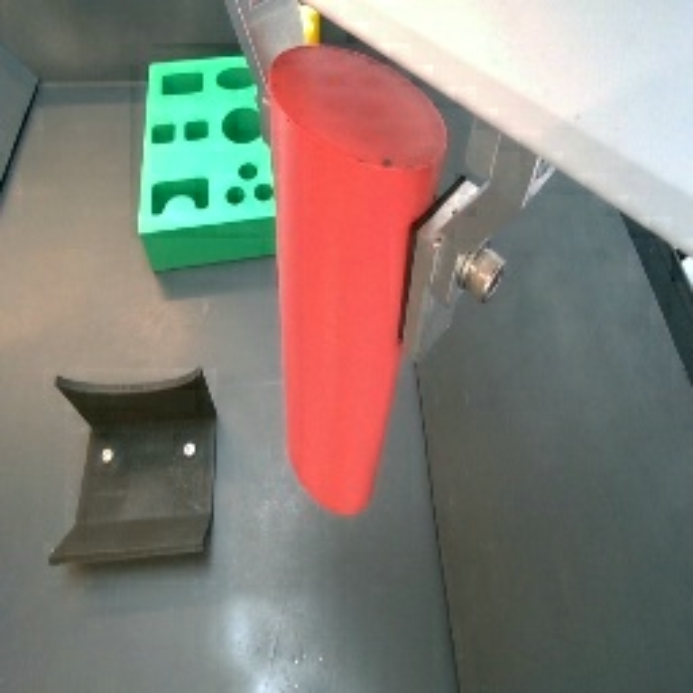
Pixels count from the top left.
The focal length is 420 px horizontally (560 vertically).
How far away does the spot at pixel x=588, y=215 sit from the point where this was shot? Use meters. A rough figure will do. Maybe 0.35 meters.
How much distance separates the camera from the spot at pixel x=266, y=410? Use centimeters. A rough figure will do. Estimated at 43 centimeters.
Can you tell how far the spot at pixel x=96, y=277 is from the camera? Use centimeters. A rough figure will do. Its depth is about 48 centimeters.
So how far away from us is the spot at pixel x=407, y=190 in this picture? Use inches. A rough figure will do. Maybe 4 inches.
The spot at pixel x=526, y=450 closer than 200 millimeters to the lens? no
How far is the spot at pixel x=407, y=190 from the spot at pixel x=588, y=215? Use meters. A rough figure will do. About 0.31 meters apart.
